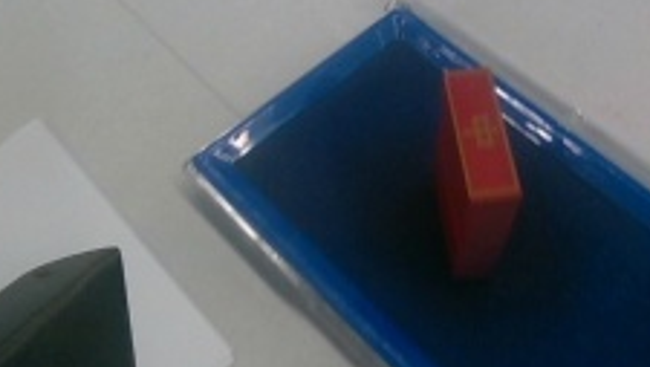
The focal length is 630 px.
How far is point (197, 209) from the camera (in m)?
0.187
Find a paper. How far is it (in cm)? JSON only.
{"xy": [21, 212], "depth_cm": 18.8}
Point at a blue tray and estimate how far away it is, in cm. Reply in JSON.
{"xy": [547, 353], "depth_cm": 15.0}
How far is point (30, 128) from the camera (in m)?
0.202
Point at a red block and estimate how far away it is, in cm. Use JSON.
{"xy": [475, 166], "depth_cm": 12.5}
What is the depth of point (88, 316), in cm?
7.8
